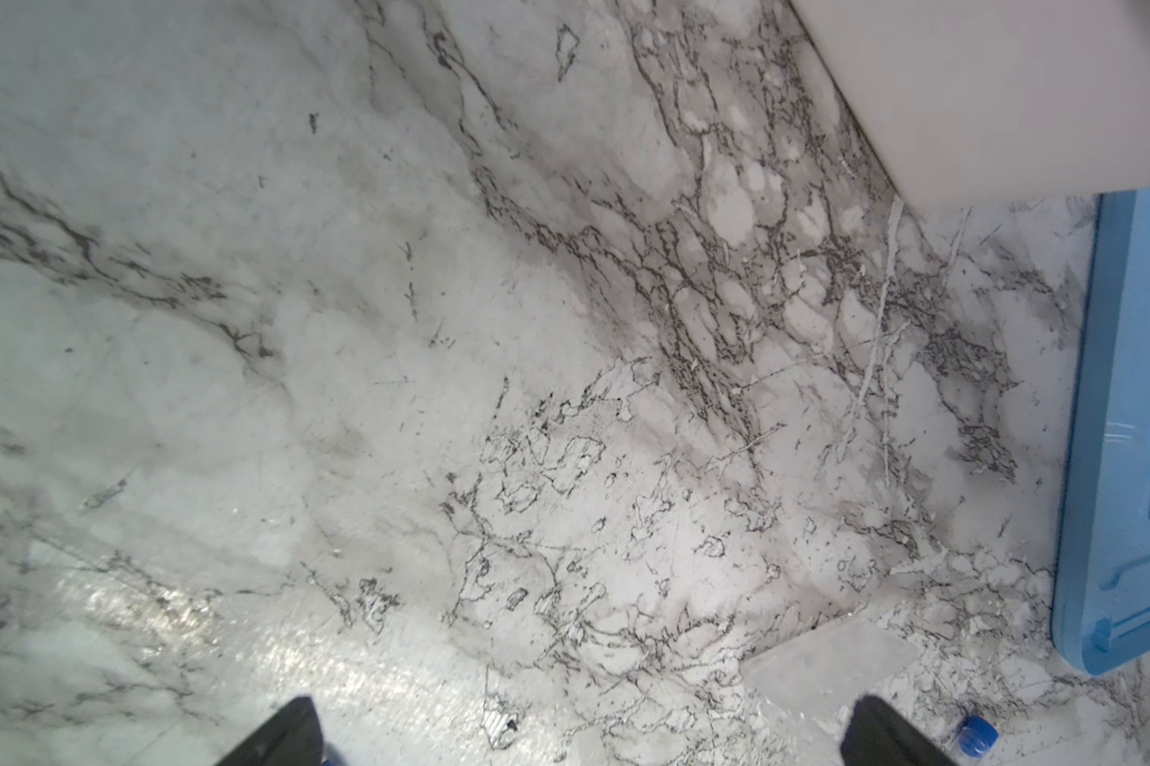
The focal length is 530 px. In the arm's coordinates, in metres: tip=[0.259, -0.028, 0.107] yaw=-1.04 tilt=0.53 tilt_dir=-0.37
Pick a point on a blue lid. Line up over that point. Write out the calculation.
Blue lid: at (976, 732)
Spot straight below the gripper: (450, 539)
Error right in the image: about 0.312 m
Error up in the image: about -0.159 m
Image right, in the arm's axes = (cos(yaw), sin(yaw)) = (cos(-1.04), sin(-1.04)) = (0.506, -0.862)
Image up, in the arm's axes = (-sin(yaw), cos(yaw)) = (0.862, 0.506)
Move = error right * image right + error up * image up = 0.312 * (0.506, -0.862) + (-0.159) * (0.862, 0.506) = (0.021, -0.349) m
Goal = tip + move = (0.259, -0.028) + (0.021, -0.349) = (0.280, -0.377) m
Distance to move = sqrt(0.021^2 + (-0.349)^2) = 0.350 m
Already lined up (within 0.02 m)? 0.350 >= 0.02, so no
